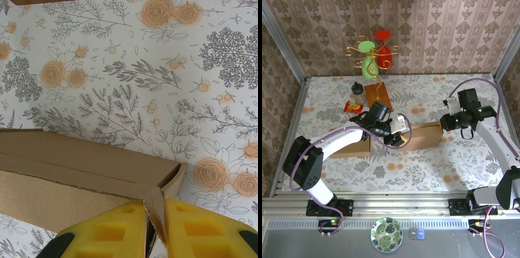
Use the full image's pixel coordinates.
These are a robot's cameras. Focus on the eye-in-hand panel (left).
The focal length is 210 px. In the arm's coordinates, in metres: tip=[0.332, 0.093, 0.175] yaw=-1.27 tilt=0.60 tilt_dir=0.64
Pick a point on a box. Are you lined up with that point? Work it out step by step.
Box: pixel (60, 161)
Going straight down, the gripper lands at: (156, 208)
Offset right in the picture ≈ -0.076 m
Offset up in the picture ≈ 0.021 m
Picture right, in the arm's axes = (cos(yaw), sin(yaw)) = (cos(-1.27), sin(-1.27)) = (0.296, -0.955)
Picture up, in the arm's axes = (-sin(yaw), cos(yaw)) = (0.955, 0.296)
Move = offset right · picture right + offset up · picture up = -0.076 · (0.296, -0.955) + 0.021 · (0.955, 0.296) = (-0.002, 0.079) m
Goal = tip + move = (0.332, 0.093) + (-0.002, 0.079) = (0.330, 0.172) m
Distance to move = √((-0.002)² + 0.079²) = 0.079 m
Lined up (within 0.02 m)? 0.079 ≥ 0.02, so no
